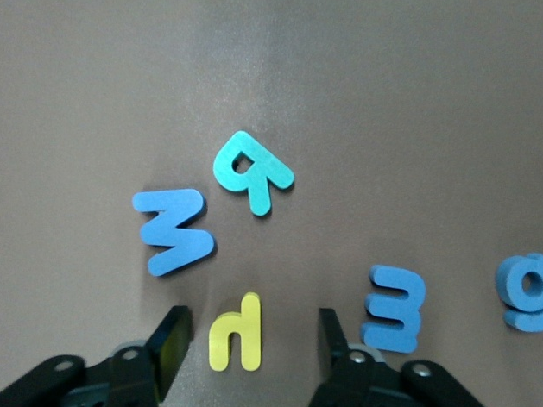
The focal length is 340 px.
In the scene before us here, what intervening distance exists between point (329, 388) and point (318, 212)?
8.1cm

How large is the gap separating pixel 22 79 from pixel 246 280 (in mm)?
143

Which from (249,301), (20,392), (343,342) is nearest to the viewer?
(20,392)

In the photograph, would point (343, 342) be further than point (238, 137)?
No

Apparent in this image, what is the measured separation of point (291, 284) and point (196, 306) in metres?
0.05

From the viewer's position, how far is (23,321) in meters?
0.16

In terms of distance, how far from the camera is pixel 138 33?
15.9cm

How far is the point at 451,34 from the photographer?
0.16 m

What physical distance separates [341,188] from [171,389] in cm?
12.4

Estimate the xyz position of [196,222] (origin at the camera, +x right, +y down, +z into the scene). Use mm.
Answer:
(-35, 9, 157)

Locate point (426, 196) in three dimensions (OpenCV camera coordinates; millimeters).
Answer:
(73, -3, 156)

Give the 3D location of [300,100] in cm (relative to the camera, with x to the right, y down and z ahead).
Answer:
(1.4, -4.8, 15.7)

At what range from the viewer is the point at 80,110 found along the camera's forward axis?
158 millimetres

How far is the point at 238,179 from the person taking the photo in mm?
150

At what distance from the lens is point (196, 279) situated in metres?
0.16

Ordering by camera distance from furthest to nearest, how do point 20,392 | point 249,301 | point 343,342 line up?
point 249,301
point 343,342
point 20,392

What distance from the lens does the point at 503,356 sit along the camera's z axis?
15.4cm

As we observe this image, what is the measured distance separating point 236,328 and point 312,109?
107 mm

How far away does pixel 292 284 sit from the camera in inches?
6.13

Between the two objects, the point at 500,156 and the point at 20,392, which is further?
the point at 500,156

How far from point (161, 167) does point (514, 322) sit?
177mm

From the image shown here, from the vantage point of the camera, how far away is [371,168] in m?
0.16

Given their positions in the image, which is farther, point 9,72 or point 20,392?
point 9,72
